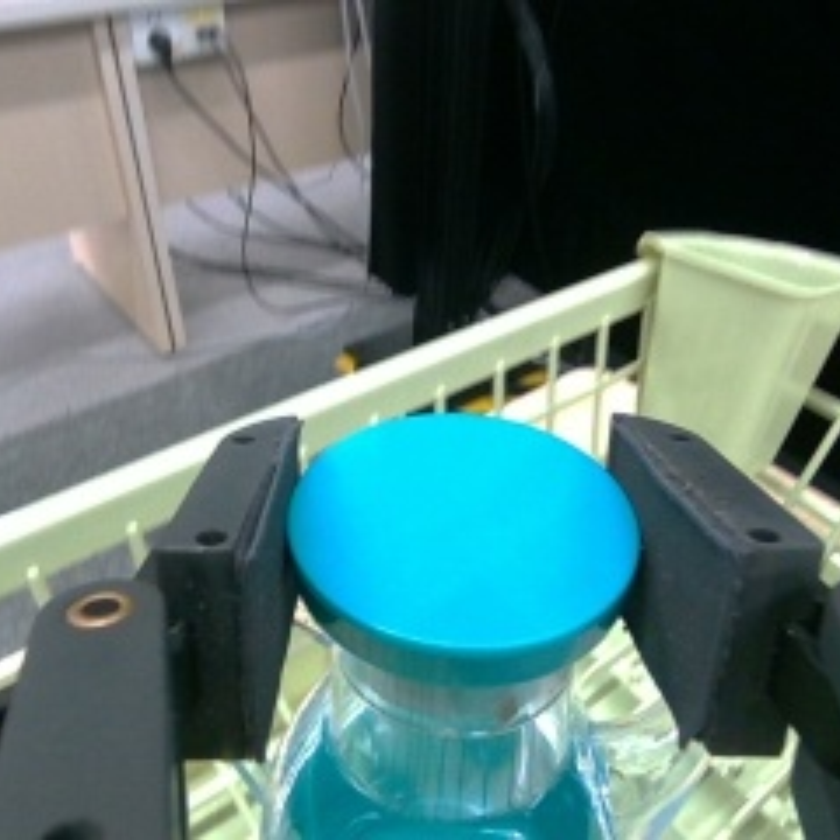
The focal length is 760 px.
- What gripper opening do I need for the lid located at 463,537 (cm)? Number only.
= 3.7
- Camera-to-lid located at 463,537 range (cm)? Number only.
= 8.2
